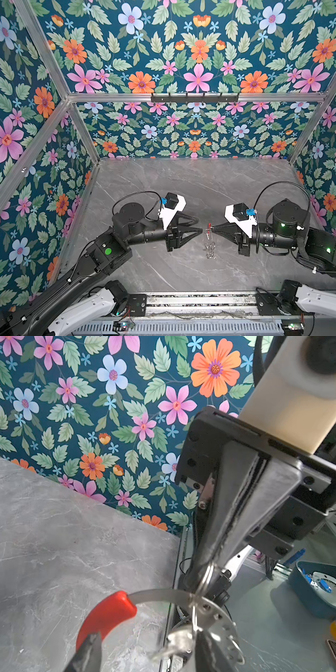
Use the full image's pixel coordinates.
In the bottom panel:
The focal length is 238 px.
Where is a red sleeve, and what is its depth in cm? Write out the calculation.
Pixel: (106, 617)
Edge pixels: (92, 609), (110, 632)
Apparent span = √((110 − 92)² + (632 − 609)²) = 29 px
Actual span ≈ 1.5 cm
Distance = focal length × actual span ÷ apparent span = 238 × 1.5 ÷ 29 = 12.3 cm
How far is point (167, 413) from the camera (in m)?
0.666
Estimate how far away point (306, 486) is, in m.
0.150
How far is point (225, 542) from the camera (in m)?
0.120
